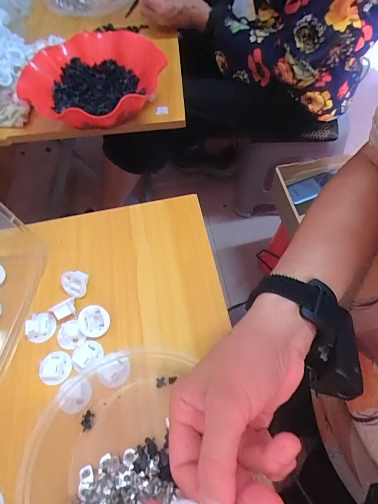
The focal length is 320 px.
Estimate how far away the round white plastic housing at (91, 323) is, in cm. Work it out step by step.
Opposite edges: (93, 304), (93, 338)
Physical span ≈ 3.6 cm
Apparent span = 338 - 304 = 34 px
Distance = focal length × physical span / apparent span = 320 × 3.6 / 34 = 33.9 cm
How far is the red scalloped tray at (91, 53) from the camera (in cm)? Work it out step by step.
Opposite edges: (18, 78), (158, 78)
Physical span ≈ 23.1 cm
Apparent span = 158 - 18 = 140 px
Distance = focal length × physical span / apparent span = 320 × 23.1 / 140 = 52.8 cm
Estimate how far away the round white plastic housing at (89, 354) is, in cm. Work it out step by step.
Opposite edges: (73, 366), (101, 344)
Physical span ≈ 3.6 cm
Apparent span = √((101 - 73)² + (366 - 344)²) = 36 px
Distance = focal length × physical span / apparent span = 320 × 3.6 / 36 = 32.0 cm
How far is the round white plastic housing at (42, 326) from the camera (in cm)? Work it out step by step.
Opposite edges: (24, 327), (56, 327)
Physical span ≈ 3.5 cm
Apparent span = 56 - 24 = 32 px
Distance = focal length × physical span / apparent span = 320 × 3.5 / 32 = 35.0 cm
